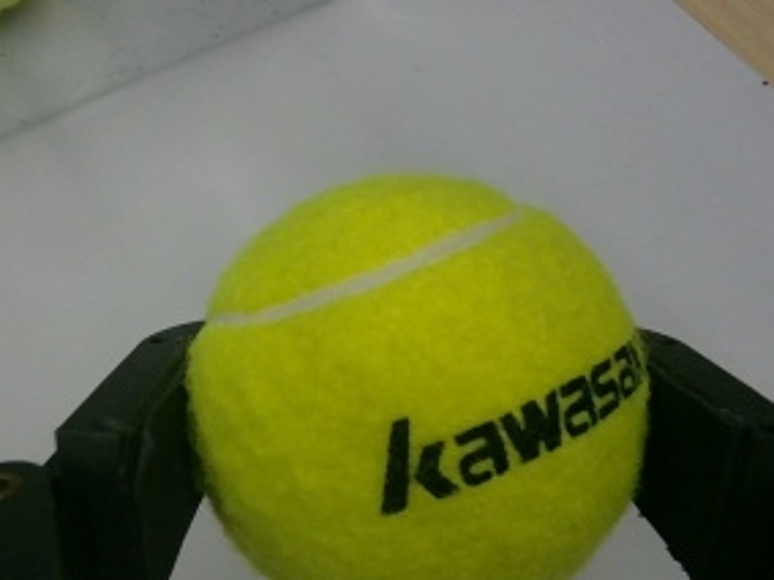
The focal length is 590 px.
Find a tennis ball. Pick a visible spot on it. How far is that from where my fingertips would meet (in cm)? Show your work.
Where the fingertips would meet: pixel (402, 371), depth ≈ 11.2 cm
Tennis ball: pixel (418, 382), depth ≈ 6.6 cm
Forward = object depth − fingertip depth = 6.6 − 11.2 = -4.6 cm
Right of the fingertips ≈ -0.2 cm
Down from the fingertips ≈ -0.2 cm
Straight-line distance = √(forward² + right² + down²) = √((-4.6)² + (-0.2)² + (-0.2)²) = 4.6 cm
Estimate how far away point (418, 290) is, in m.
0.07
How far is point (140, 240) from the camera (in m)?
0.20
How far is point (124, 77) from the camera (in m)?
0.23
